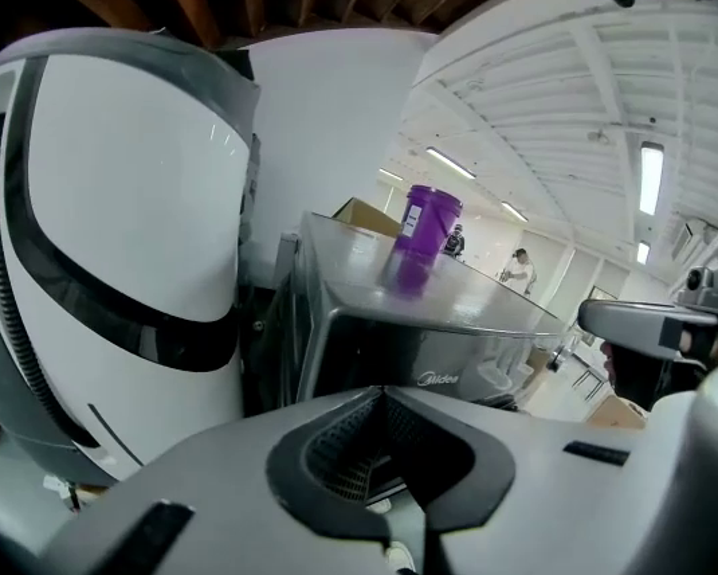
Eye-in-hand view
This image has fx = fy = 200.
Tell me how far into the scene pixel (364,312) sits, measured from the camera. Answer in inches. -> I'd estimate 4.9 in.
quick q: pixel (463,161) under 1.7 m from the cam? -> No.
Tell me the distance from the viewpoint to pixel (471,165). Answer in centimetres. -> Estimated at 322.0 cm.
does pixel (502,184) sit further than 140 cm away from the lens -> Yes.
